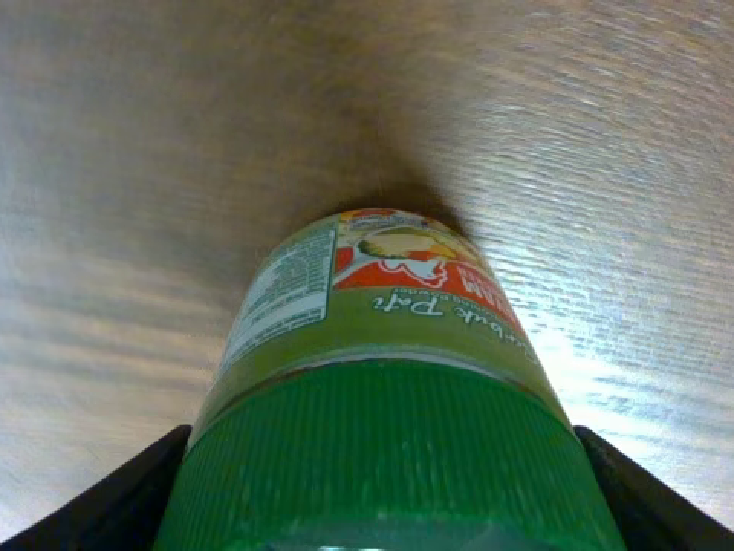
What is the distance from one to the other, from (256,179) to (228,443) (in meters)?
0.07

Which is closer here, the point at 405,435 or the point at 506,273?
the point at 405,435

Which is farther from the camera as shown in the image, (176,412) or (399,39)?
(176,412)

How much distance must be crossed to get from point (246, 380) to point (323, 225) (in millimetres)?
46

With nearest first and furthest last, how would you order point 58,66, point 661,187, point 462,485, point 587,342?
point 462,485
point 58,66
point 661,187
point 587,342

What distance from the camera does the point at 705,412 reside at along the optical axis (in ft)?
0.54

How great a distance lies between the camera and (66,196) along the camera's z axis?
0.384 ft

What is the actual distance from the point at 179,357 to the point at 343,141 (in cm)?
7.6

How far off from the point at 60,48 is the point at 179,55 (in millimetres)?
24

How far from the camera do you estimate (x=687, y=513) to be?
6.1cm

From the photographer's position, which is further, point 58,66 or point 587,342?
point 587,342

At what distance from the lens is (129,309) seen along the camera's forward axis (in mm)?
132

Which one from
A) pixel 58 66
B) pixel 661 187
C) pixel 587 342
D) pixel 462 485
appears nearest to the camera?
pixel 462 485

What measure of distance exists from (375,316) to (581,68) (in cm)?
7.7

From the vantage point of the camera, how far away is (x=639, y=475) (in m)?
0.07

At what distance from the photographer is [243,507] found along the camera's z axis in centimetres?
5.7

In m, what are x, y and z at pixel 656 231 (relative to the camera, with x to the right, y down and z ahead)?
(0.077, -0.012, 0.131)

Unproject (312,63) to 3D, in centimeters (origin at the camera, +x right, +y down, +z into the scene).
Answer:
(-1.2, -4.6, 10.7)

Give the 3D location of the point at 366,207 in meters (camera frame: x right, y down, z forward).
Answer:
(0.000, -0.017, 0.123)

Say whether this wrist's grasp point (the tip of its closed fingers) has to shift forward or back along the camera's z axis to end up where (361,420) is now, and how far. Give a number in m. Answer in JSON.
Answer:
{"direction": "back", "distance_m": 0.032}

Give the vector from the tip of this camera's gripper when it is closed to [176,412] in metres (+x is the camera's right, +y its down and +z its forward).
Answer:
(-0.058, 0.007, 0.055)

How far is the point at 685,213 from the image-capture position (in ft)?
0.42

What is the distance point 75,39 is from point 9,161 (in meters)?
0.03

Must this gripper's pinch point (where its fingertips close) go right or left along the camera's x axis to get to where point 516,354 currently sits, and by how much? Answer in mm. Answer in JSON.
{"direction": "right", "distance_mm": 24}

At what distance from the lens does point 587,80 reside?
0.11 m

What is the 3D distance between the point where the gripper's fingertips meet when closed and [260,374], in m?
0.03

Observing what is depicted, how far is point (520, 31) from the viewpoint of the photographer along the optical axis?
0.348 feet
